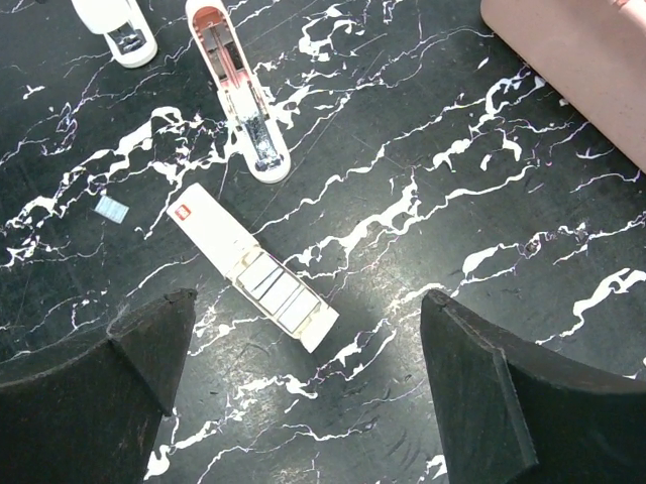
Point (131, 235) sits 28.8 centimeters from the camera.
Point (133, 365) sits 10.2 centimeters from the camera.
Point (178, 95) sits 30.0 centimeters from the camera.
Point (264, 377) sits 27.3 centimeters from the camera.
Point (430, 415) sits 26.6 centimeters from the camera.
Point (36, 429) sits 6.8 centimeters from the camera.
